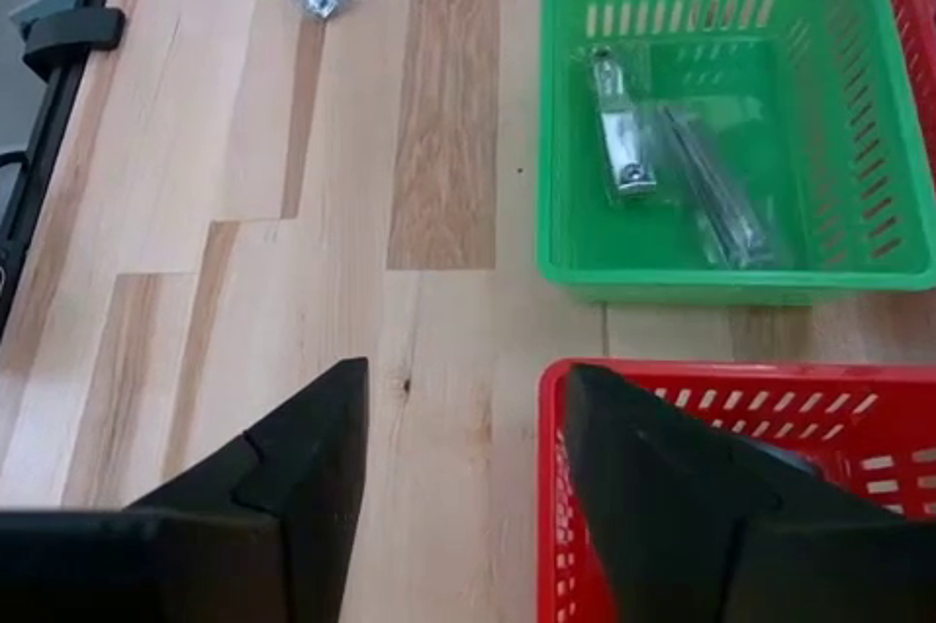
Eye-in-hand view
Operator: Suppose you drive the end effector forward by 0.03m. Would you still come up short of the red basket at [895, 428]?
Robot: Yep
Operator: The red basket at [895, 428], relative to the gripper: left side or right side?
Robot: Right
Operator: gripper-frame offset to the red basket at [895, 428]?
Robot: 0.133m right, 0.051m down, 0.061m forward
